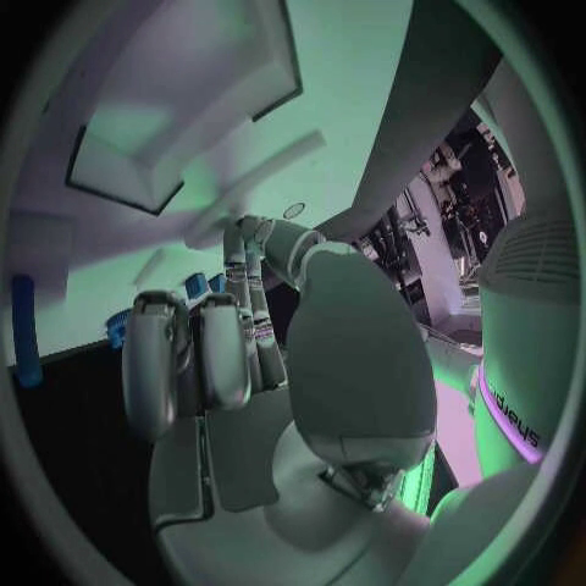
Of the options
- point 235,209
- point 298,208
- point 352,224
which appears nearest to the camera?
point 235,209

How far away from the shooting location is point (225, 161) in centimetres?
6.8

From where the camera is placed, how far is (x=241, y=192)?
90 millimetres

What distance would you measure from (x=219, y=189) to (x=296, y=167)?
5.0cm

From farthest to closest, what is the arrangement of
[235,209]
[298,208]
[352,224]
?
[352,224] > [298,208] > [235,209]

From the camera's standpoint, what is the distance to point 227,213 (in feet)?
0.338

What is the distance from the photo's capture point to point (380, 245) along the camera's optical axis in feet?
1.919

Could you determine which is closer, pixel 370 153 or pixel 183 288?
pixel 370 153

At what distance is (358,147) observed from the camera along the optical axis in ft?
0.335

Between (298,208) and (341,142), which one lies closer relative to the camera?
(341,142)

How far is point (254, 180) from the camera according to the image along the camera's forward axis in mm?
87

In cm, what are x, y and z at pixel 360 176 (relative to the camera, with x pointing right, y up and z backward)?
(7.7, 9.9, -14.9)

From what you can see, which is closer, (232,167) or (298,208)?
(232,167)

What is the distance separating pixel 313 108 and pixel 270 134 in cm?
2.4

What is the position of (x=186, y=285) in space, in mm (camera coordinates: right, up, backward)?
(-110, 6, -157)

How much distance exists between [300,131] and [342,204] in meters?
0.147

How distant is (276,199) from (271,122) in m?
0.056

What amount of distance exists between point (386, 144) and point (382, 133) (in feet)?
0.069

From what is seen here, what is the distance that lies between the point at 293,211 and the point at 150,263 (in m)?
0.130

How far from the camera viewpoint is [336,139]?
88 mm

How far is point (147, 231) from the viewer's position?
0.246ft

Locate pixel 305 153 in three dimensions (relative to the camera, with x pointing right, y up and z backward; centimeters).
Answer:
(1.1, 6.9, -8.7)

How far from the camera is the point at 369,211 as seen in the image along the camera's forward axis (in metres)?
0.308
